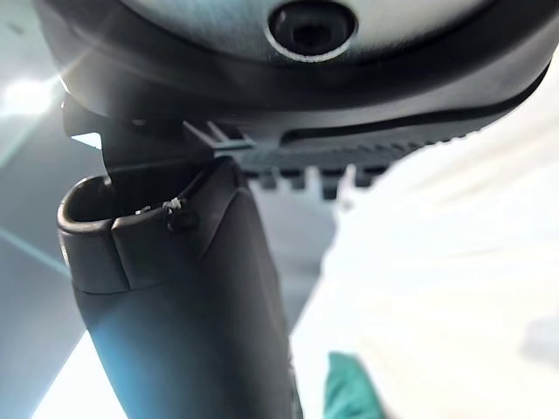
depth at the point at (479,15):
41 millimetres
green garment position in the image:
(349,393)
the point at (238,184) to the point at (178,360) dist:
43 millimetres
